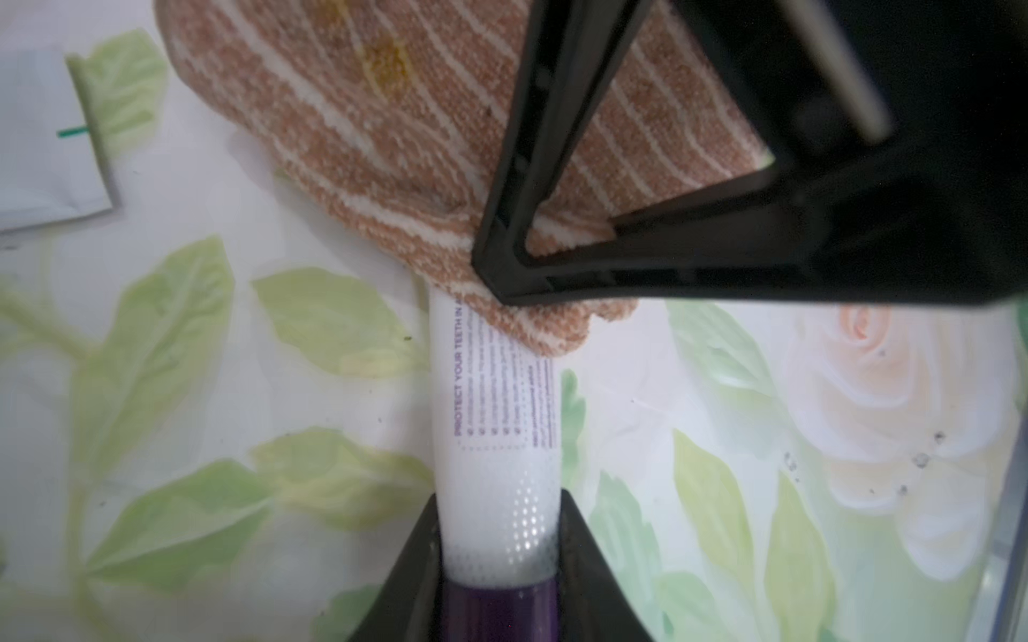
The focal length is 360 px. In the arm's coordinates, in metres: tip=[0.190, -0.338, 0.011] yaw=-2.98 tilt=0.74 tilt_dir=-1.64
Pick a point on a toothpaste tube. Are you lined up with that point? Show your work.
Toothpaste tube: pixel (494, 399)
Where the gripper would land if lowered vertically: (506, 516)
Offset right in the image: about -0.007 m
Offset up in the image: about 0.027 m
Image right, in the arm's axes = (cos(yaw), sin(yaw)) = (cos(-2.98), sin(-2.98)) = (-0.987, -0.161)
Image up, in the arm's axes = (-sin(yaw), cos(yaw)) = (0.161, -0.987)
Move = offset right * image right + offset up * image up = -0.007 * (-0.987, -0.161) + 0.027 * (0.161, -0.987) = (0.011, -0.026) m
New position = tip + move = (0.190, -0.338) + (0.011, -0.026) = (0.201, -0.364) m
Distance to move = sqrt(0.011^2 + (-0.026)^2) = 0.028 m
Lined up (within 0.02 m)? 0.028 >= 0.02, so no
